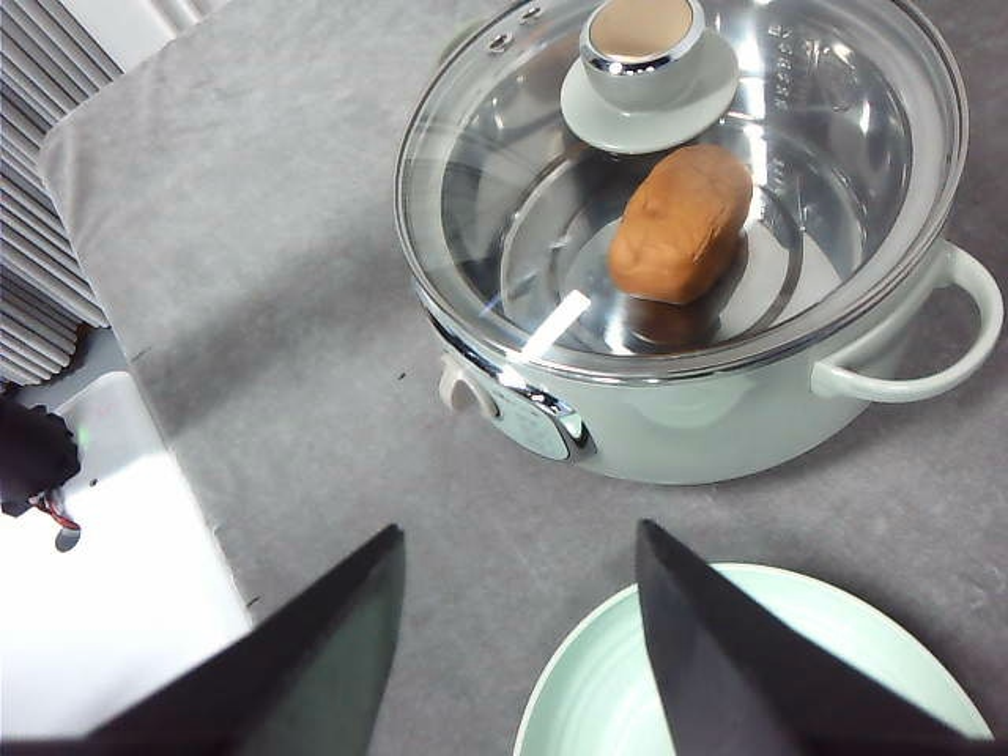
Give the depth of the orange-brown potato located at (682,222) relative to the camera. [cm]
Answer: approx. 33.5 cm
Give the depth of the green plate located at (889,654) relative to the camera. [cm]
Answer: approx. 30.7 cm
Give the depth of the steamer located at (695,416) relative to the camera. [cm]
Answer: approx. 28.4 cm
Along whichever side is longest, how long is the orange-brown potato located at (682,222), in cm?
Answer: approx. 8.3 cm
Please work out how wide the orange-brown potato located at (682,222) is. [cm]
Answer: approx. 5.9 cm
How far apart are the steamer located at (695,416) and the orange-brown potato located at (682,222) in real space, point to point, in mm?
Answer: approx. 102 mm
